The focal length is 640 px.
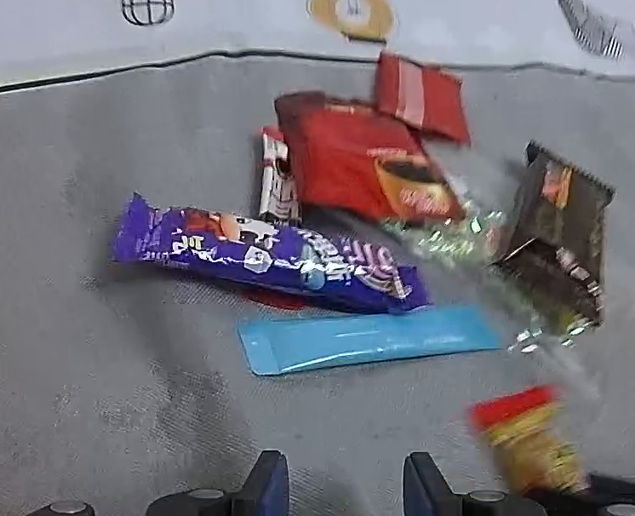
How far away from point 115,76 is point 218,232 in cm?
14.6

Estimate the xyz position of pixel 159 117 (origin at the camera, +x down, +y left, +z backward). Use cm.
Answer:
(-6.9, 7.7, -30.0)

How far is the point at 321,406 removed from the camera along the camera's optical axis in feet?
0.695

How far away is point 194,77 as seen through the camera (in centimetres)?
32.7

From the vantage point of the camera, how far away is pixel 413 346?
0.235 meters

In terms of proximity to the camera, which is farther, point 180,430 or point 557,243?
point 557,243

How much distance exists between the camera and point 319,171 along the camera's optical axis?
0.278m

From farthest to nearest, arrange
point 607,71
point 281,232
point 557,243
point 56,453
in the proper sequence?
point 607,71, point 557,243, point 281,232, point 56,453

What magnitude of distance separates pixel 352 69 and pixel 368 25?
0.050 m

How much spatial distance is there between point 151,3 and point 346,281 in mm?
221

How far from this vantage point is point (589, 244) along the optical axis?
0.275 meters

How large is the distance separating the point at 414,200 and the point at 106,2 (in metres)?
0.213

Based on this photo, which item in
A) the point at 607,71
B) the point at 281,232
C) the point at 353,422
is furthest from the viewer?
the point at 607,71

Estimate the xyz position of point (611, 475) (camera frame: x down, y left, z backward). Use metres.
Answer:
(0.083, -0.114, -0.217)

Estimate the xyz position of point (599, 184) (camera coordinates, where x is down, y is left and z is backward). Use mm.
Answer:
(-43, -152, -321)

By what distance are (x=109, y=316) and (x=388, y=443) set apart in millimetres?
107

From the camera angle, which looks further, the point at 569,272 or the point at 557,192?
the point at 557,192

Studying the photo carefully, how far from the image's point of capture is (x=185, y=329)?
22.1 cm

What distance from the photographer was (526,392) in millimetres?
233

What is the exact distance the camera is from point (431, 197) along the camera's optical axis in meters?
0.281

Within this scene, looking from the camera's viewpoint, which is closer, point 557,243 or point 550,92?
point 557,243

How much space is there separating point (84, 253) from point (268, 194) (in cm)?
8.2

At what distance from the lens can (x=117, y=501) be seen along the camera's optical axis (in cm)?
17.4
